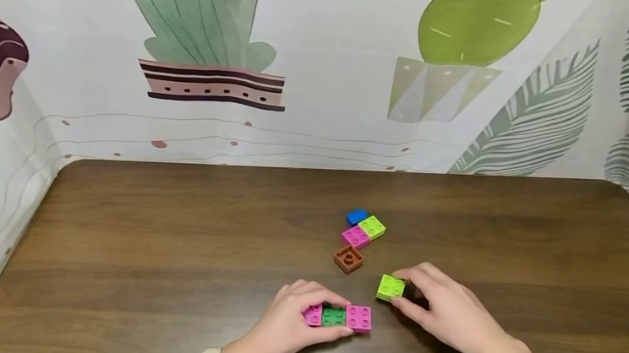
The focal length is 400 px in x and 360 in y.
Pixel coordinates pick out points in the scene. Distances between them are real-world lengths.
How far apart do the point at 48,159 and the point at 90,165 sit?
0.07 metres

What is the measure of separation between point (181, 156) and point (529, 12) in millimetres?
557

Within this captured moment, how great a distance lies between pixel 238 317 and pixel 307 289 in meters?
0.11

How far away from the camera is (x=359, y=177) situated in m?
0.72

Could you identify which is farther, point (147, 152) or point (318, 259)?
point (147, 152)

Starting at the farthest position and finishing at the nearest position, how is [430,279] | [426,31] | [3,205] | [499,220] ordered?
[499,220] > [3,205] > [430,279] > [426,31]

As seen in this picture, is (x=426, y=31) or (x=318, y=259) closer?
(x=426, y=31)

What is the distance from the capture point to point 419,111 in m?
0.57

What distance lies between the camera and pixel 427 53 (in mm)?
474

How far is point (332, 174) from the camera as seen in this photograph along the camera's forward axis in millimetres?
718

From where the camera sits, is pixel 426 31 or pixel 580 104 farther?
pixel 580 104

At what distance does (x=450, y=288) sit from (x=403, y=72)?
11.83 inches

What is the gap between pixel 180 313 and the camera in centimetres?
53.6

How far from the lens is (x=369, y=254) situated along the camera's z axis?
609mm

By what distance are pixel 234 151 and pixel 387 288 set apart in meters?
0.35

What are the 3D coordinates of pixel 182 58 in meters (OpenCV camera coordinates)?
(-0.166, -0.165, 0.501)

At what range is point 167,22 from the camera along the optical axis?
454 millimetres

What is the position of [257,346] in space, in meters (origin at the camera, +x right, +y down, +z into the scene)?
(-0.066, 0.219, 0.449)

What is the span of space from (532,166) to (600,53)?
0.820 feet

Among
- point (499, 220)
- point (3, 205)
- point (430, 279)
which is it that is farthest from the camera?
point (499, 220)

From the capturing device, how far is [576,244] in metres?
0.62

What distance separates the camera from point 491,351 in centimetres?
42.3

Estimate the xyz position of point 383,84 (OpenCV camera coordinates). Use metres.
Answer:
(0.089, -0.133, 0.523)
